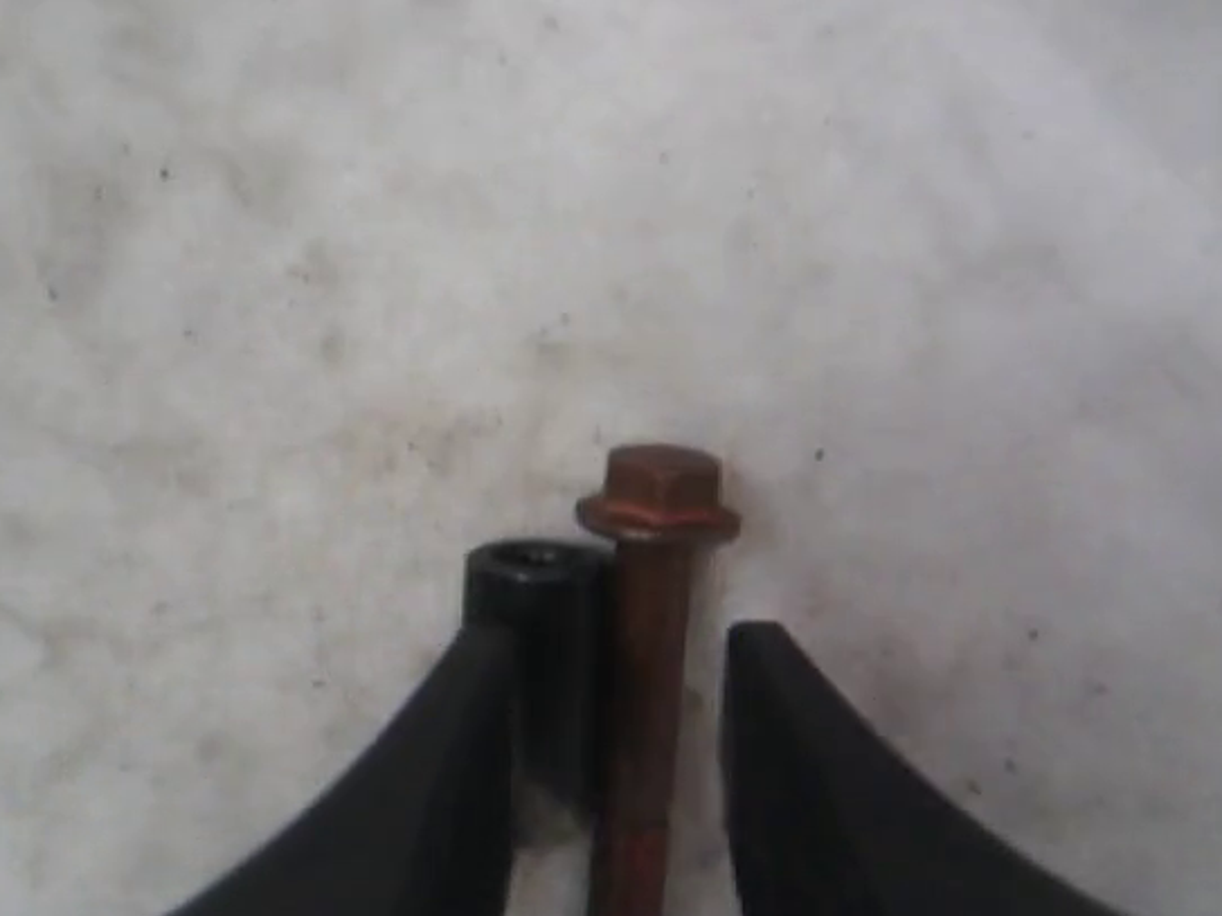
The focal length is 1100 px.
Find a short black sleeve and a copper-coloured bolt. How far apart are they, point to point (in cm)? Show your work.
Short black sleeve: pixel (538, 662), depth: about 13.1 cm
Copper-coloured bolt: pixel (651, 671), depth: about 13.5 cm
Offset in the image plane: about 1.4 cm
Depth offset = 13.5 - 13.1 = 0.4 cm
Total distance = sqrt(offset in the image plane^2 + depth offset^2) = sqrt(1.4^2 + 0.4^2) = 1.5 cm
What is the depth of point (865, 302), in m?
0.144
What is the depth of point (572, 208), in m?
0.144
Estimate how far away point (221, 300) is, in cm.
14.5
